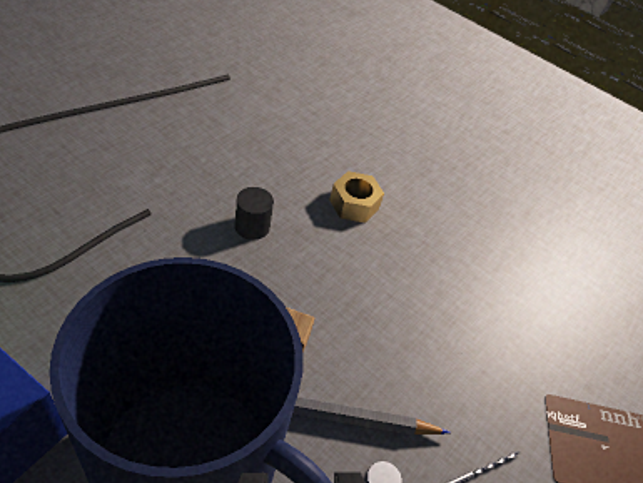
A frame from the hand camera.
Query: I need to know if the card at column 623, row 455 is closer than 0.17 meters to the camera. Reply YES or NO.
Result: NO
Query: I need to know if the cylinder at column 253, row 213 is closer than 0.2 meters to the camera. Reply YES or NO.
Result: NO
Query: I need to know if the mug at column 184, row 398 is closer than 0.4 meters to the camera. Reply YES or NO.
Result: YES
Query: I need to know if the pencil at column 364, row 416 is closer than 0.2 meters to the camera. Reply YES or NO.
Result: NO
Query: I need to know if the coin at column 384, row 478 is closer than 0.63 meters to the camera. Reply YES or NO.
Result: YES
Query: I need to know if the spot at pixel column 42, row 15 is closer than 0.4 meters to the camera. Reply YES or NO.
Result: NO
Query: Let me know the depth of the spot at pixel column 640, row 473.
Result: approx. 0.330 meters
